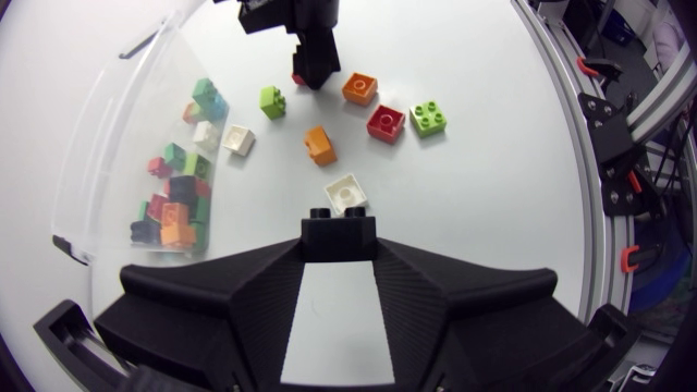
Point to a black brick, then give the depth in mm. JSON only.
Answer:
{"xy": [340, 226], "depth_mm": 103}

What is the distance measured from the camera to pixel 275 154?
0.296 metres

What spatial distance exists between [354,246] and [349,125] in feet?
0.677

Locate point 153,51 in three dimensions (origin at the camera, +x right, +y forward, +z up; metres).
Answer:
(-0.181, 0.167, 0.123)

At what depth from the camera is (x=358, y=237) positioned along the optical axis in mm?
102

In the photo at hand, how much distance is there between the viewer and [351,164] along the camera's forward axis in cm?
27.0

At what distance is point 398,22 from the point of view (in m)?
0.333

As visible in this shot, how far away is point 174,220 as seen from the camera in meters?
0.220

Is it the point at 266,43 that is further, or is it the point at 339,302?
the point at 266,43

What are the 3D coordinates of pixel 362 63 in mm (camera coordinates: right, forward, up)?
(33, 316, 158)

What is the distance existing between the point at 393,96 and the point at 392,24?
155 millimetres

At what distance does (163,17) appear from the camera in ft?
0.659

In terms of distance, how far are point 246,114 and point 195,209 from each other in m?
0.154

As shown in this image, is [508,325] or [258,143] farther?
[258,143]

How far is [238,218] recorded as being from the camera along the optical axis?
0.278 meters

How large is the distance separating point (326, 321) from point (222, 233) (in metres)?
0.161

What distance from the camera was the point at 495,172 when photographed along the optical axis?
9.03 inches

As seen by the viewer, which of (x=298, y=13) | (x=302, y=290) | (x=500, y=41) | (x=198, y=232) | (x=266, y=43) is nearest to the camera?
(x=298, y=13)
